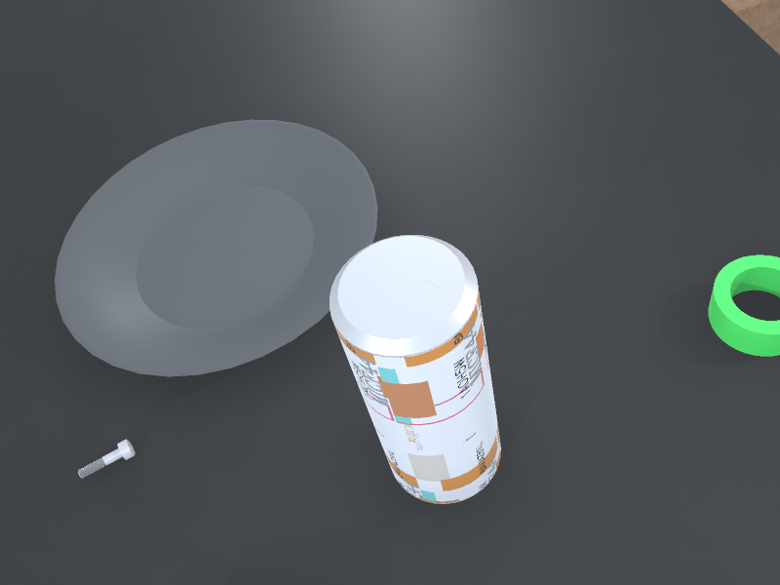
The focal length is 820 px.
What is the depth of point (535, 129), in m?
0.514
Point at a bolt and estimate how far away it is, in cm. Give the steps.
Pixel: (109, 458)
Edges: (78, 473), (132, 446)
Size in the image = sqrt((132 - 78)**2 + (473 - 446)**2) = 60 px
True size ~ 3.0 cm
Distance from the camera = focal length * true size / size in the image = 820 * 3.0 / 60 = 41.0 cm
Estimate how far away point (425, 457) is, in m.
0.336
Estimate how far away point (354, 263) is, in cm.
29.7
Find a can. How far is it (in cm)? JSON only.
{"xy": [421, 363], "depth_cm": 27.9}
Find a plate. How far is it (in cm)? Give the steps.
Pixel: (214, 247)
Edges: (65, 323), (367, 172)
Size in the image = sqrt((367 - 65)**2 + (323 - 172)**2) = 338 px
True size ~ 19.0 cm
Distance from the camera = focal length * true size / size in the image = 820 * 19.0 / 338 = 46.1 cm
